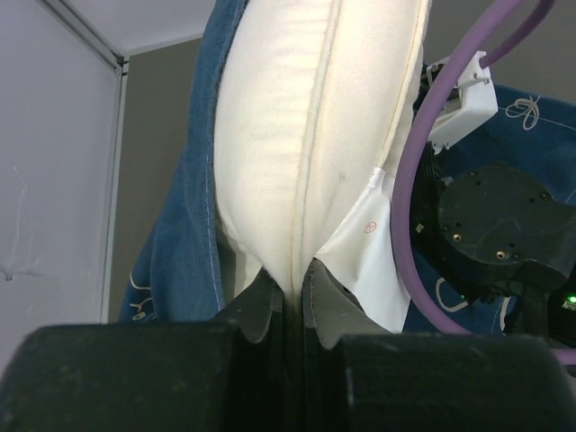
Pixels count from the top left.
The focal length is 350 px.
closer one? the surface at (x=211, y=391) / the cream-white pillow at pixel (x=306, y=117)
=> the surface at (x=211, y=391)
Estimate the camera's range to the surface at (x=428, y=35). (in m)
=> 0.578 metres
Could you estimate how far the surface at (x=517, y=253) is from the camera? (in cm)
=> 17.8 centimetres
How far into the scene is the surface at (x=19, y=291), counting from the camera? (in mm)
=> 501 millimetres
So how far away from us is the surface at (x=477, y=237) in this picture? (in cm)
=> 18.7 centimetres
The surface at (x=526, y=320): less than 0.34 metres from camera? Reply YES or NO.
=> YES
